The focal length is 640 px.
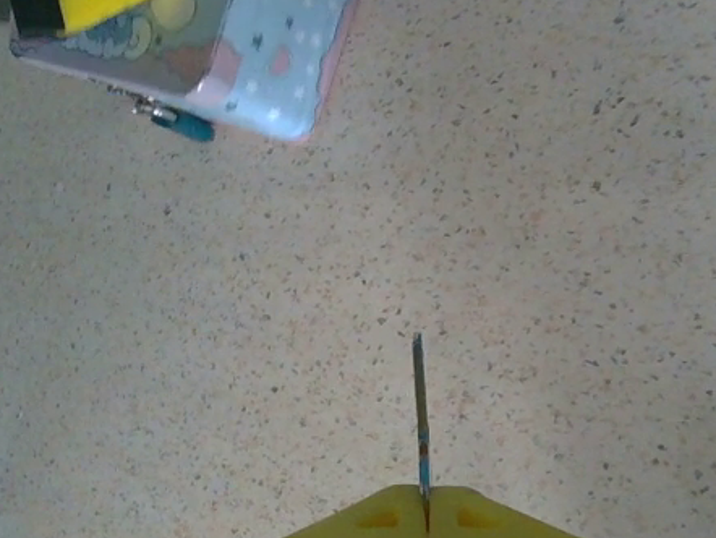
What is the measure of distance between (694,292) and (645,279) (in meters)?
0.017

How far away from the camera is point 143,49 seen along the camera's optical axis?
297 millimetres

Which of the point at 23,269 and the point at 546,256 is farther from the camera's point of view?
the point at 23,269

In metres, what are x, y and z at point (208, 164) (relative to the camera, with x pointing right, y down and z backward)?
(-0.085, -0.060, -0.375)

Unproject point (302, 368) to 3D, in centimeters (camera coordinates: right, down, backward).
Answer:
(-2.7, 4.9, -31.2)

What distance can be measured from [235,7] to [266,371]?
0.170 metres

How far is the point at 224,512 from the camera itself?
0.328m

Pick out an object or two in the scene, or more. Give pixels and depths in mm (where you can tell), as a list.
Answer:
- bare table (629,211): 231 mm
- tin box (279,26): 291 mm
- key (421,405)
- padlock (185,123)

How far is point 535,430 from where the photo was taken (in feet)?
0.787

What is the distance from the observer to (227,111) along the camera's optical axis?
291 millimetres

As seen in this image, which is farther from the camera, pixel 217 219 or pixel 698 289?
pixel 217 219

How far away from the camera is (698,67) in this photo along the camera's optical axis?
224 mm

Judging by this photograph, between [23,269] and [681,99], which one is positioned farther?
[23,269]

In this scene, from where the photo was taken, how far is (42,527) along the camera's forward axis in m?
0.417

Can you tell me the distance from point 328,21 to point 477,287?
0.152m

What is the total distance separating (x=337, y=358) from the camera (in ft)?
0.986

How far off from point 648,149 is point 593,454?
0.116m

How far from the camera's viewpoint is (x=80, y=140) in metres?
0.457
